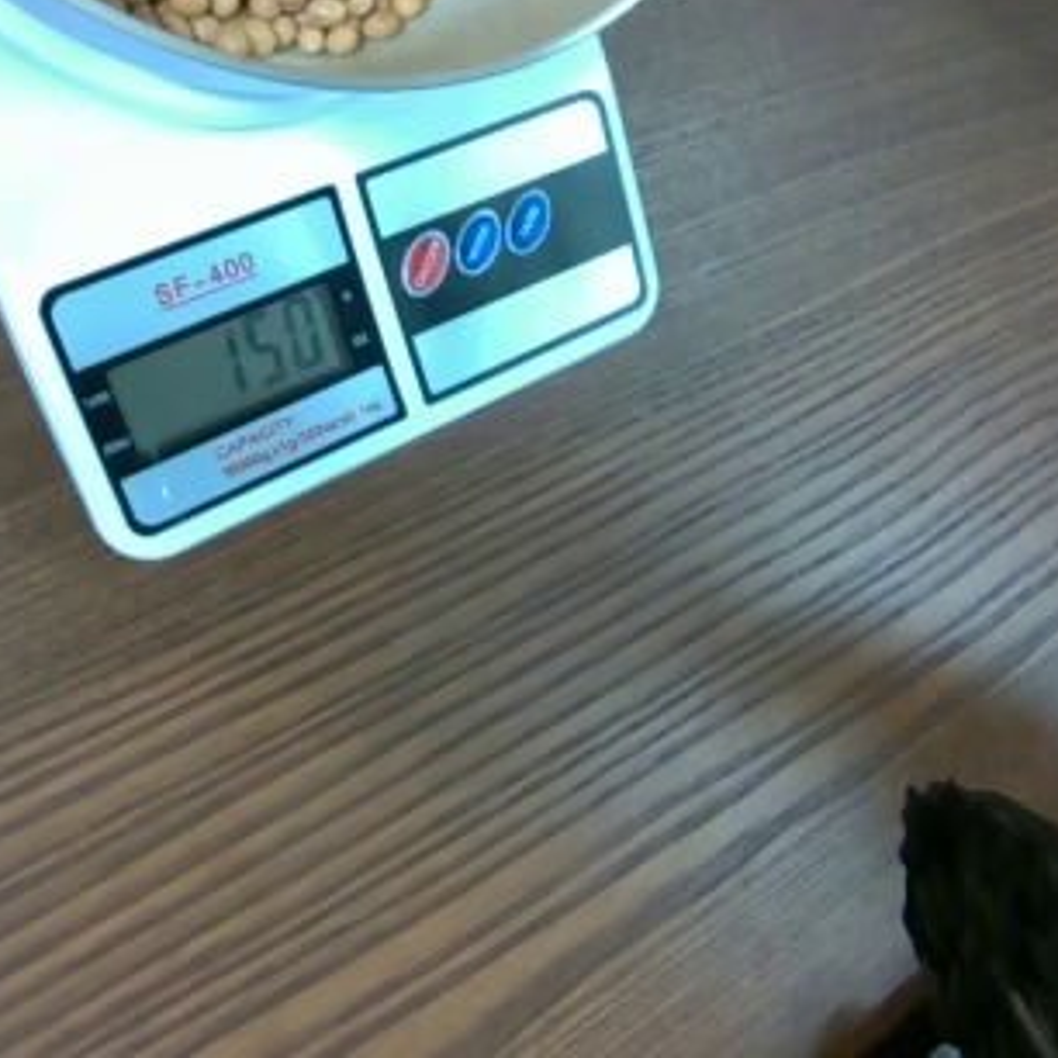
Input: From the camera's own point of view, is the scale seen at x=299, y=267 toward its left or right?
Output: left
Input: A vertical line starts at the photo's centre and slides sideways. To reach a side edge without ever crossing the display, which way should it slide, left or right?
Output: right
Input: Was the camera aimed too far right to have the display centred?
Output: yes
